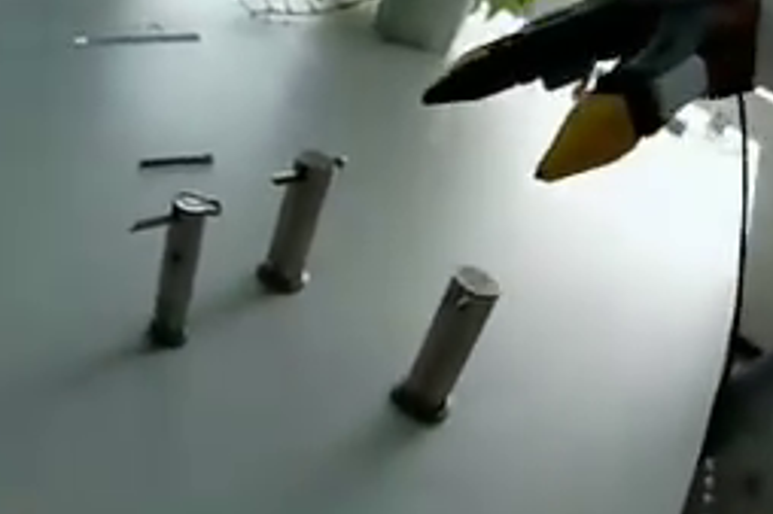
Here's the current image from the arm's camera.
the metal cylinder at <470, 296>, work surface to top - 66 millimeters.
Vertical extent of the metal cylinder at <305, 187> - 66 millimeters.
